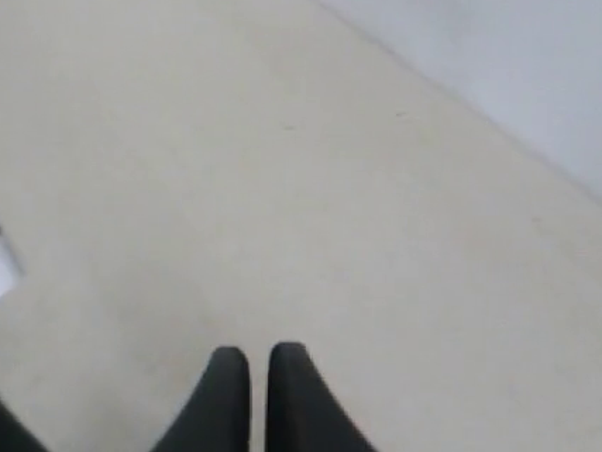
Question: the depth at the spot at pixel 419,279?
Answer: 47.8 centimetres

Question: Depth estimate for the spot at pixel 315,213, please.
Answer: 51.7 centimetres

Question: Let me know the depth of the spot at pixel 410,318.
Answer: 45.5 centimetres

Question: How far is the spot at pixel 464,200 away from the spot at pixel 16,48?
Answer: 44.9 centimetres

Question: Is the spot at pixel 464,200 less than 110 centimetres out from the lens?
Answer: yes

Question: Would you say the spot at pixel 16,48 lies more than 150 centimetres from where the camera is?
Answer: no

